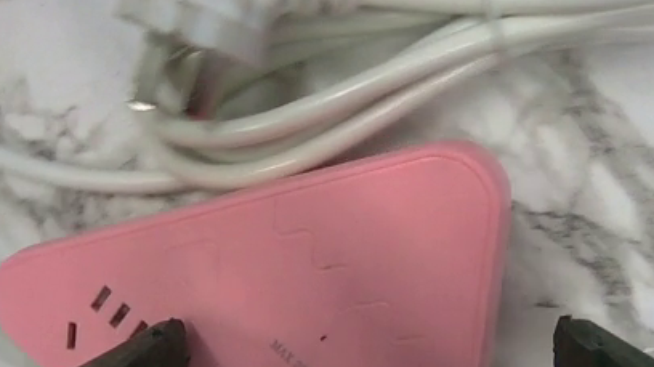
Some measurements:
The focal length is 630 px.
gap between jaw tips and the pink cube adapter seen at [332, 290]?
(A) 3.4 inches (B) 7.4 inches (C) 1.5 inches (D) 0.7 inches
D
